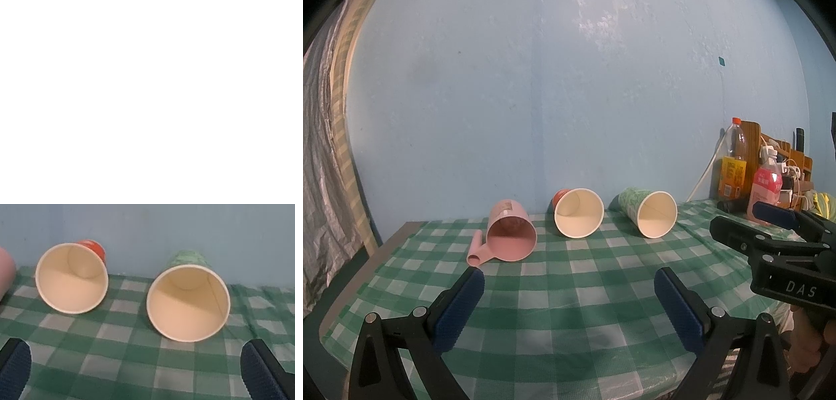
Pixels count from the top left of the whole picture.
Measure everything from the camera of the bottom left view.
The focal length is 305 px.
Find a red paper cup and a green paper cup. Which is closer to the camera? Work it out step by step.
Red paper cup: at (72, 279), depth ≈ 42.6 cm
Green paper cup: at (188, 301), depth ≈ 36.6 cm
Compare the depths: 36.6 < 42.6
Closer to the camera: green paper cup
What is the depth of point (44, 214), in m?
0.452
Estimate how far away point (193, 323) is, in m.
0.336
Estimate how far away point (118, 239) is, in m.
0.454
